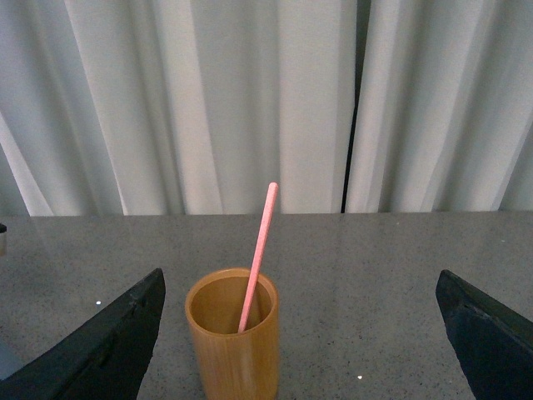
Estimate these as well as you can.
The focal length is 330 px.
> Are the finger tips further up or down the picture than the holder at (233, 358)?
up
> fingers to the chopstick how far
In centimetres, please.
21.1
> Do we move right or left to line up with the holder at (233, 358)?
left
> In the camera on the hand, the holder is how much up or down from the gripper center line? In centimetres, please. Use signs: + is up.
-17.8
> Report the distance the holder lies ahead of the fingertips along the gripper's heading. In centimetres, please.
9.7
